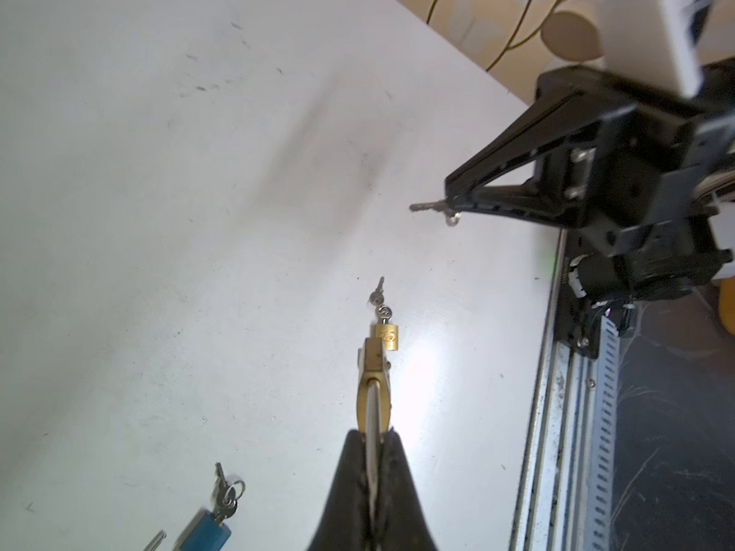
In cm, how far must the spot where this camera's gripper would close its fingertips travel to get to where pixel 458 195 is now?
13.0

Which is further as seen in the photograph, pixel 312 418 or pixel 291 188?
pixel 291 188

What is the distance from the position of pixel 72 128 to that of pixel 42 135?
0.072 feet

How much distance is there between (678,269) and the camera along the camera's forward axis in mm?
307

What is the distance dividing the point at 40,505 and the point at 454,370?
34.6 centimetres

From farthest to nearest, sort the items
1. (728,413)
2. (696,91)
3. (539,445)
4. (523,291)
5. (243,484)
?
(728,413) > (523,291) > (539,445) > (243,484) > (696,91)

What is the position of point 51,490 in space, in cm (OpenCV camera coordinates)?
(-21.7, 13.8, 21.6)

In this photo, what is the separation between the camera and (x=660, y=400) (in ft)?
1.411

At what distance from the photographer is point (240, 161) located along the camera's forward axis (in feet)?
1.058

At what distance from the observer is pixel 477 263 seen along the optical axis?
390 millimetres

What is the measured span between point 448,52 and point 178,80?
0.388m

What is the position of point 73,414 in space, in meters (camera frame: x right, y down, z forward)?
(-0.215, 0.095, 0.230)

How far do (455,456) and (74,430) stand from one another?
12.74 inches

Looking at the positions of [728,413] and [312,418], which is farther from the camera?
[728,413]

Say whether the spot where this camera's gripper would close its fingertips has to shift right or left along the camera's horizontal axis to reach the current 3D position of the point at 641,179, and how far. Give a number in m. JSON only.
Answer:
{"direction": "right", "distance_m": 0.127}

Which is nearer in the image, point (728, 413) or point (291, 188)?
point (291, 188)

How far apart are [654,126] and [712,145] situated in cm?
2.1

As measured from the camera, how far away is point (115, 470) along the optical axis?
22.9cm

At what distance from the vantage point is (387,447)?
8.3 centimetres

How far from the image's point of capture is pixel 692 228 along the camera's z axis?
12.01 inches

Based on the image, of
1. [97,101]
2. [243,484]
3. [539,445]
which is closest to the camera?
[243,484]

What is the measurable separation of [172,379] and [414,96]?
42.7cm

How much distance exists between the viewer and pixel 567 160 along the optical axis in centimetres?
15.7

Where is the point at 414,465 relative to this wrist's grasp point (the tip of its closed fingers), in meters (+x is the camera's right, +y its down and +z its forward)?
(0.045, 0.123, 0.205)

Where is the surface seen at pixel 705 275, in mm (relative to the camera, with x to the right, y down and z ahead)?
(340, 0, 299)

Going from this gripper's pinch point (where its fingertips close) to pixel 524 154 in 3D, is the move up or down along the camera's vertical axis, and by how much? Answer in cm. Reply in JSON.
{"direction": "up", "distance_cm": 10.8}

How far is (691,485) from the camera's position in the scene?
1.332ft
